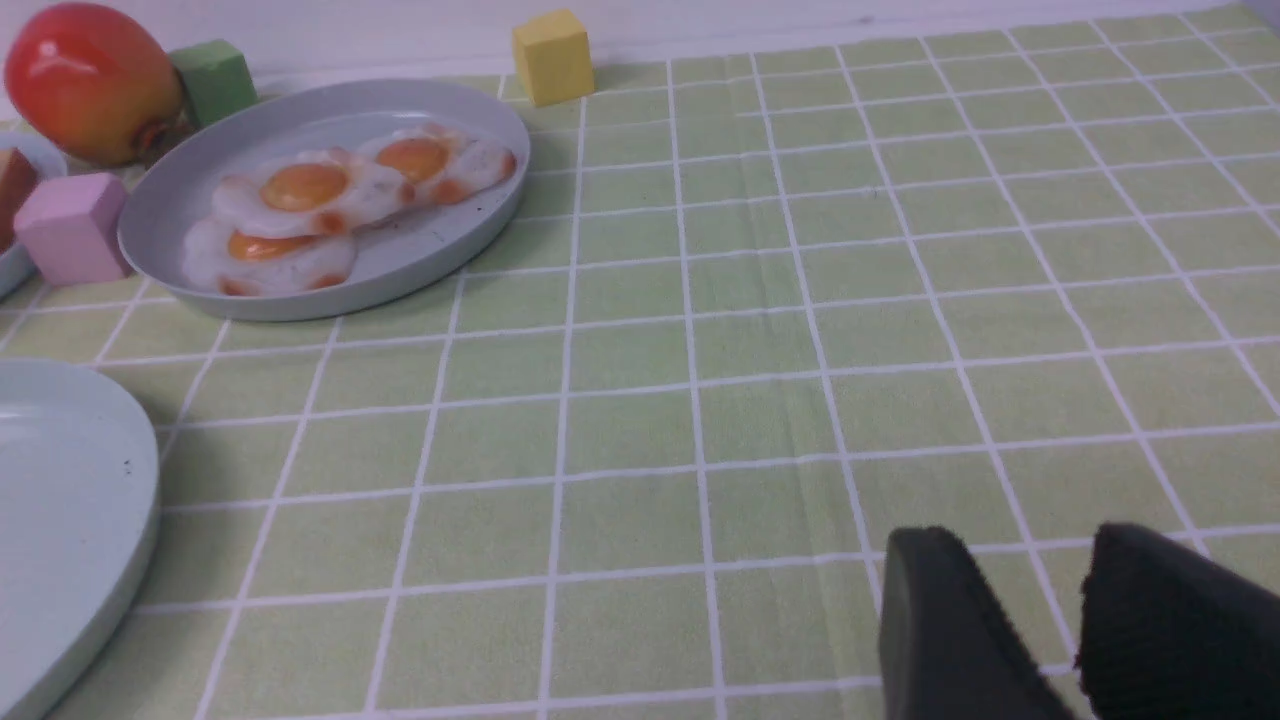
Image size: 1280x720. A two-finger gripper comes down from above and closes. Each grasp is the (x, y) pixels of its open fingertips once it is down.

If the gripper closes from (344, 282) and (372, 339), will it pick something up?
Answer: Yes

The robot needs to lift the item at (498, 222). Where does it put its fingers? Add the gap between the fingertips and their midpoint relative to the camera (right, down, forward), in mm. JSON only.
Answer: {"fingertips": [[429, 243], [462, 310]], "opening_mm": 53, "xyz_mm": [-90, -43, 383]}

